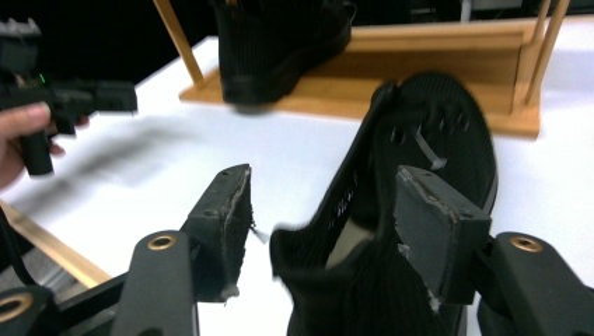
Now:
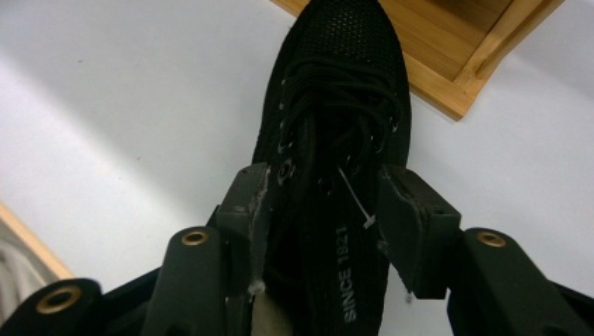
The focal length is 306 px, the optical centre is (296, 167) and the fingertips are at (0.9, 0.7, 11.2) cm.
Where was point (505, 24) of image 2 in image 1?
[524, 74]
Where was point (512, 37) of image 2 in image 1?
[534, 76]
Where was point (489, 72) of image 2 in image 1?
[536, 99]
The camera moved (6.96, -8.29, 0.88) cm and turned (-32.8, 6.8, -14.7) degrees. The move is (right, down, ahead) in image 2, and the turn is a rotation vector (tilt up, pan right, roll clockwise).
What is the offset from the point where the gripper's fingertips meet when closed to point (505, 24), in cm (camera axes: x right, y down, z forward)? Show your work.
Match in image 1: (524, 74)
Lens distortion: small
With the camera's turn undone = (524, 74) rotated by (32.8, -6.8, 14.7) degrees = (582, -75)
Parallax in y = -75 − 24 = -99 px
Pixels from centre = -75 − 167 = -242 px
Depth = (focal length × move down − pixels from centre × move ahead) ÷ parallax = (306 × (-8.29) − (-242) × 0.88) ÷ (-99) = (-2536.74 − (-212.96)) ÷ (-99) = -2323.78 ÷ (-99) = 23.5 cm
Right of the camera ≈ 16.2 cm
Down from the camera ≈ -11.2 cm
Offset = (right, down, depth) − fingertips = (16.2, -11.2, 23.5) − (0.9, 0.7, 11.2) = (15.3, -11.9, 12.3) cm
Would the fingertips close on that exact spot? no
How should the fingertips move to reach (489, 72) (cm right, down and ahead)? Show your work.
Match in image 1: (536, 99)
Lens distortion: small
With the camera's turn undone = (536, 99) rotated by (32.8, -6.8, 14.7) degrees = (571, -34)
Parallax in y = -34 − 72 = -106 px
Pixels from centre = -34 − 167 = -201 px
Depth = (focal length × move down − pixels from centre × move ahead) ÷ parallax = (306 × (-8.29) − (-201) × 0.88) ÷ (-106) = (-2536.74 − (-176.88)) ÷ (-106) = -2359.86 ÷ (-106) = 22.3 cm
Right of the camera ≈ 14.3 cm
Down from the camera ≈ -7.1 cm
Offset = (right, down, depth) − fingertips = (14.3, -7.1, 22.3) − (0.9, 0.7, 11.2) = (13.4, -7.8, 11.1) cm
Would the fingertips close on that exact spot? no
